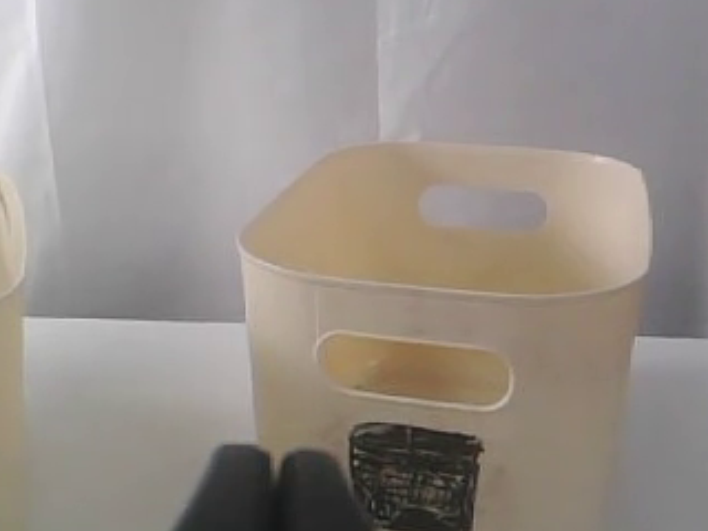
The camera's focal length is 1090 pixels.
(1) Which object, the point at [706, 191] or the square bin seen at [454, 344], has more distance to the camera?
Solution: the point at [706, 191]
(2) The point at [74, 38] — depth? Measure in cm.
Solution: around 77.6 cm
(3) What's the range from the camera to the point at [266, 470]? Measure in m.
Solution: around 0.109 m
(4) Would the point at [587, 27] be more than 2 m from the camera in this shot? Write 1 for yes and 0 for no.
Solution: 0
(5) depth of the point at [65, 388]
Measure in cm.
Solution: around 69.2 cm
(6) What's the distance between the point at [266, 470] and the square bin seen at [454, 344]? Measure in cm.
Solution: around 33.2 cm
